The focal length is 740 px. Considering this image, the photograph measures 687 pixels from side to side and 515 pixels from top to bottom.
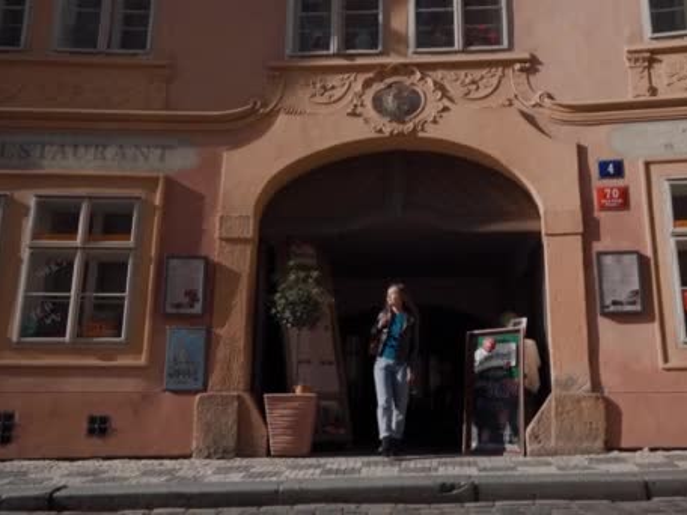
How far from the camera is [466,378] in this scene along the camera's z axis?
8.86 metres

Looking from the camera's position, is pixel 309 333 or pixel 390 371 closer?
pixel 390 371

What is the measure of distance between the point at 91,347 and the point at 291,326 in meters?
2.31

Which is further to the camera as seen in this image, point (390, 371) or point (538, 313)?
point (538, 313)

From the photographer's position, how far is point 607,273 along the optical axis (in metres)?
8.27

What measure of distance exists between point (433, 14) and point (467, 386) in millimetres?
4773

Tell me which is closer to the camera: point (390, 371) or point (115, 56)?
point (390, 371)

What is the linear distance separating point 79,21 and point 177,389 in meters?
5.01

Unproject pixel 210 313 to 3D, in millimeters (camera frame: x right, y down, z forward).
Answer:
(-1544, 656, 8649)

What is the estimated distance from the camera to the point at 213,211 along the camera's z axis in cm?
897

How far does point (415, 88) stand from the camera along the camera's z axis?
9145 mm

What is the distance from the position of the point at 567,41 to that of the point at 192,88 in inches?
187

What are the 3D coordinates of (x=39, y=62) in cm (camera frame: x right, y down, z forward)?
(-381, -246, 949)

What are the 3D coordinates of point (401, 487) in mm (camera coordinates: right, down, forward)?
(474, 1873, 5991)

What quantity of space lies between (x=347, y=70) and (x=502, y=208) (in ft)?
8.58

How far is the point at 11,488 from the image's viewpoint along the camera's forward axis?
6405 mm

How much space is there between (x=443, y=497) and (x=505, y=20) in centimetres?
611

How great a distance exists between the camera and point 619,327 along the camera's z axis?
8181mm

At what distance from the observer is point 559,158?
8718mm

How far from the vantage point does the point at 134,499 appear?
238 inches

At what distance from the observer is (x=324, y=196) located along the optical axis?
9495 mm
